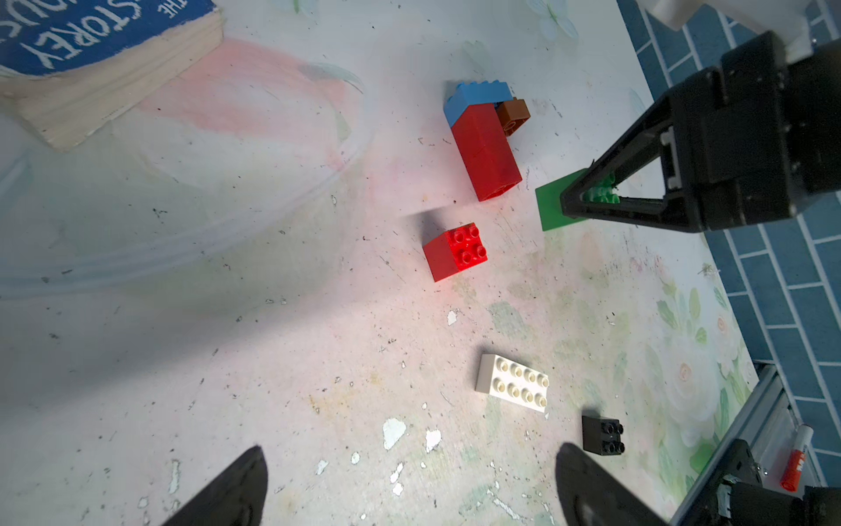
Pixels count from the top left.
(1) Estimate how far the loose red square brick @ (x=457, y=250) sits to the left or right of the gripper tips.
A. right 3.6 centimetres
B. left 3.6 centimetres
Solution: A
(2) Operator question: how far should I jog the arm left/right and up/down to center on the green brick @ (x=551, y=208)?
A. right 10.6 centimetres, down 3.3 centimetres
B. left 10.6 centimetres, up 3.3 centimetres
C. right 10.6 centimetres, up 3.3 centimetres
D. left 10.6 centimetres, down 3.3 centimetres
Solution: C
(3) What's the depth to the loose red square brick @ (x=457, y=250)?
A. 72.7 centimetres
B. 22.9 centimetres
C. 129.6 centimetres
D. 40.8 centimetres
Solution: B
(4) How far vertically does the loose red square brick @ (x=457, y=250) sit from the gripper's forward line, in the gripper's own frame?
Solution: Up 0.4 centimetres
